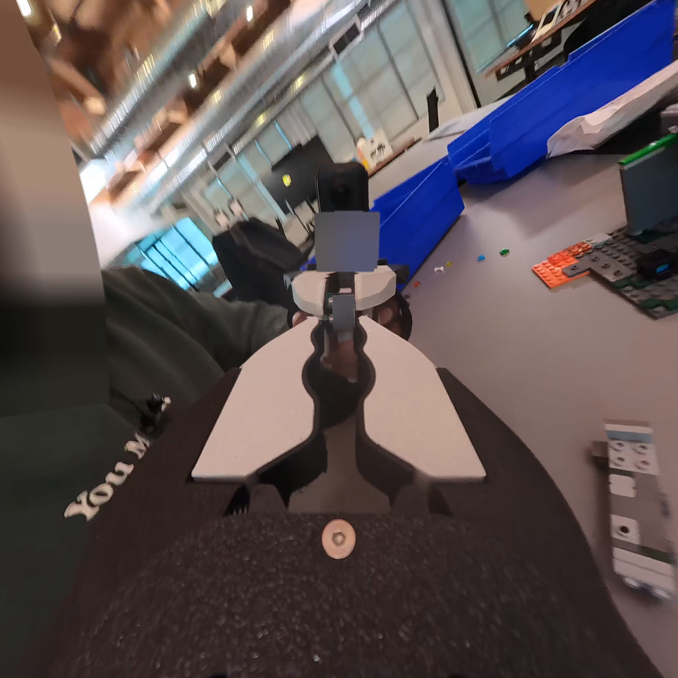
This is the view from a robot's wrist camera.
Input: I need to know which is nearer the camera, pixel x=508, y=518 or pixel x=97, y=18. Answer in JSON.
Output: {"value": "pixel x=508, y=518"}
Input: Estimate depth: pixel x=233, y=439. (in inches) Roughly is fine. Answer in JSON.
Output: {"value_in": 3}
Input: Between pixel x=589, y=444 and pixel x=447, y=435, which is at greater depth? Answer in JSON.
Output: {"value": "pixel x=589, y=444"}
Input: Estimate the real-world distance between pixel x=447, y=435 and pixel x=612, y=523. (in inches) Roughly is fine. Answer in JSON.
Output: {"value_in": 5}
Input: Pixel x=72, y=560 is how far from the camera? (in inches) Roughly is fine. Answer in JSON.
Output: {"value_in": 7}
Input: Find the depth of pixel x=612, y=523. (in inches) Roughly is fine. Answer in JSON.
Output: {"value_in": 5}
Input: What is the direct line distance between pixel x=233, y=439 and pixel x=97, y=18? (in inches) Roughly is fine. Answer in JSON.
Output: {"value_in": 195}
